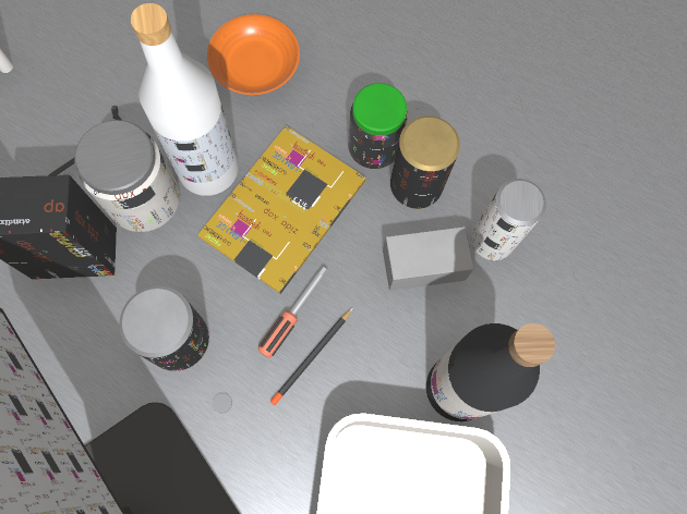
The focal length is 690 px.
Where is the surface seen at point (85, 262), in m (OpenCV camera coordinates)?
(-0.286, 0.007, 0.767)

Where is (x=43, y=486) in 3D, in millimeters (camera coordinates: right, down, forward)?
(-231, 176, 532)

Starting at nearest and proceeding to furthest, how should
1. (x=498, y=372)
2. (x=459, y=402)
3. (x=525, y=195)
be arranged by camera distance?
(x=498, y=372)
(x=459, y=402)
(x=525, y=195)

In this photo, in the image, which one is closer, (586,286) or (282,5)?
(586,286)

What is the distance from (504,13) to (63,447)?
0.758 m

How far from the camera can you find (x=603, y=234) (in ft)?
2.795

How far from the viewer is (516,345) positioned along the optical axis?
50.5 cm

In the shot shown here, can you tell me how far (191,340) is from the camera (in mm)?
713

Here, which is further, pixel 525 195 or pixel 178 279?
pixel 178 279

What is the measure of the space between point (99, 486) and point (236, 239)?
0.312m

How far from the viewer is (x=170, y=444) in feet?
2.488

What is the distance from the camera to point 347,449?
0.768m

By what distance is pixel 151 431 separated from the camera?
0.762 m

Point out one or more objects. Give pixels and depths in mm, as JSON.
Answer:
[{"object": "pencil", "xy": [310, 358], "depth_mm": 792}, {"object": "box", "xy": [51, 229], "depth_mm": 668}, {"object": "bowl", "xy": [253, 54], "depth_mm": 909}, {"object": "can", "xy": [164, 328], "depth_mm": 695}]

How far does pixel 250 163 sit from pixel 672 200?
0.530m

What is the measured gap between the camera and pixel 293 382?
2.581 ft

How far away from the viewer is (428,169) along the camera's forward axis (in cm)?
74.2

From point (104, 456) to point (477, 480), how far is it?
0.408 meters
